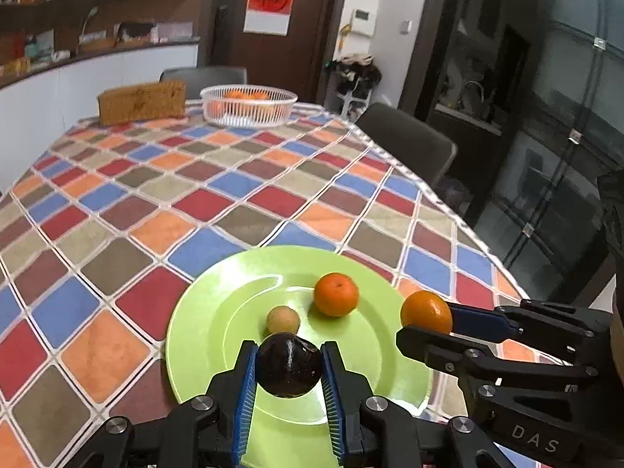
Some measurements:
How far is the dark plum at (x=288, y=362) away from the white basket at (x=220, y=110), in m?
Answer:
Best guess: 0.696 m.
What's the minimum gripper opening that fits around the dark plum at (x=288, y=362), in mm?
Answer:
I'd say 26 mm.
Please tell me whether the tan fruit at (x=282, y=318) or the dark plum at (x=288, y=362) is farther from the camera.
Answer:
That's the tan fruit.
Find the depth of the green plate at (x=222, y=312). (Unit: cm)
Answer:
It's 23.9 cm away.
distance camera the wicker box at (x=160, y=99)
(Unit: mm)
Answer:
Somewhere near 615 mm.
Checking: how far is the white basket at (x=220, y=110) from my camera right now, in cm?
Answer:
The camera is 61.5 cm from the white basket at (x=220, y=110).
